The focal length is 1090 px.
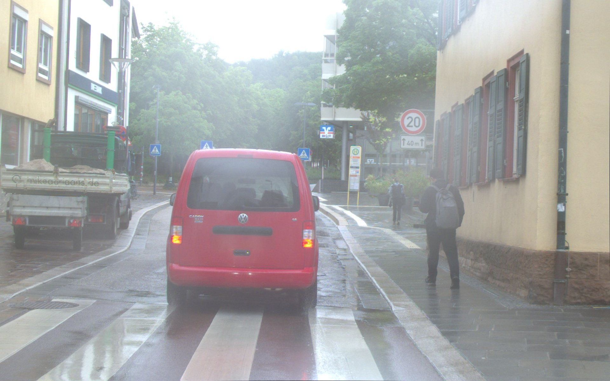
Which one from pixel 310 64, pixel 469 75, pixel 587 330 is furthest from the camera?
pixel 310 64

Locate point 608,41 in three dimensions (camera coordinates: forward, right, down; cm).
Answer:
(1296, 364, -172)

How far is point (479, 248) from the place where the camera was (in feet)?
57.9

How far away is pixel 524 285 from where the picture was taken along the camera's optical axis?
13848 millimetres

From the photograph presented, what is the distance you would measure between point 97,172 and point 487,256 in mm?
10412

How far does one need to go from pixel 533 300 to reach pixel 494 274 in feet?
9.09

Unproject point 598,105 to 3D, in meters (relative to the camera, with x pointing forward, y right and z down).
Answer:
(12.97, 3.52, -0.96)

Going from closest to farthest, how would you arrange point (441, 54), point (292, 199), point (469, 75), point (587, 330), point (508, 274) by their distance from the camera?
point (587, 330) < point (292, 199) < point (508, 274) < point (469, 75) < point (441, 54)

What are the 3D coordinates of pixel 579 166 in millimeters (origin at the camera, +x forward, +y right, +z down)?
(12953, 3297, -240)

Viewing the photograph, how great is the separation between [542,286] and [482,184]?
16.3 ft

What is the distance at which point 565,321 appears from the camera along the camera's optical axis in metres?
12.7

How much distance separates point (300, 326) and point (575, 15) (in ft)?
16.4

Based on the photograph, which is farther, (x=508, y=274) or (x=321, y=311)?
(x=508, y=274)

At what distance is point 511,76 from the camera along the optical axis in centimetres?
1536

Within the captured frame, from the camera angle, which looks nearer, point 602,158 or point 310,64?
point 602,158

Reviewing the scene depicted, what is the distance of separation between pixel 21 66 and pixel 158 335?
2286cm

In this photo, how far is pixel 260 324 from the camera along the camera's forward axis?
37.8ft

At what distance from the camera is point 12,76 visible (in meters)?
31.1

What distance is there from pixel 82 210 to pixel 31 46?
50.2 ft

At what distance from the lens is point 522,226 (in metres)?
14.4

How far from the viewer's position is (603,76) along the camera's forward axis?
42.6ft

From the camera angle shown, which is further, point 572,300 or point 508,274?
point 508,274

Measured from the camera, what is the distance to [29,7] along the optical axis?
32381mm
